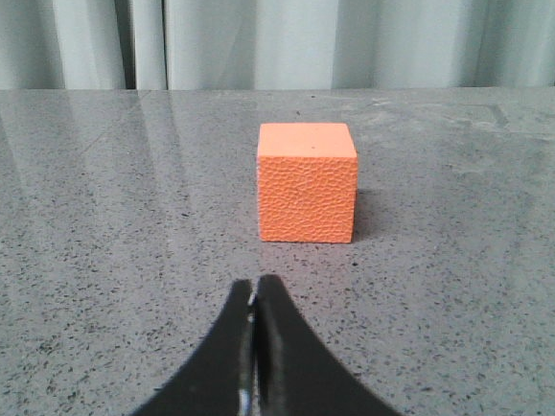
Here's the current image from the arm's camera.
gripper advance to level with the orange cube at pixel <308, 161> ... 16.5 centimeters
the orange cube at pixel <308, 161> lateral offset from jaws ... right by 2.7 centimeters
